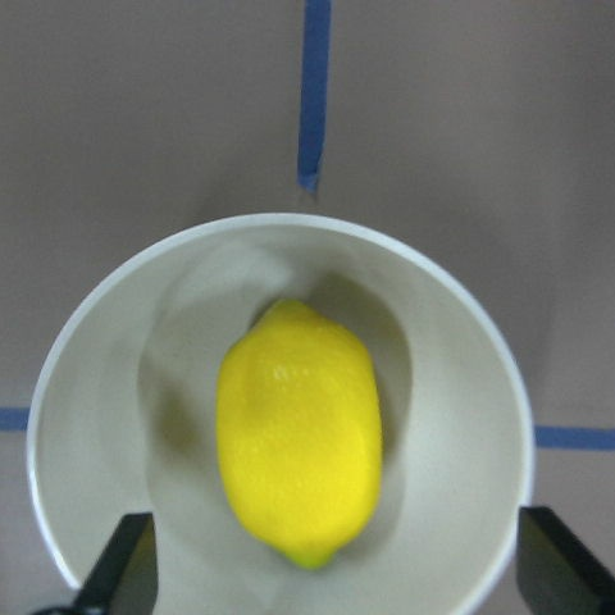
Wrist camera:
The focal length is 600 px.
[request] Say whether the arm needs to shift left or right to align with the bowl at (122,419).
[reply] Left
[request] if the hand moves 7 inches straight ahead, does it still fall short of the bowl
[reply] No
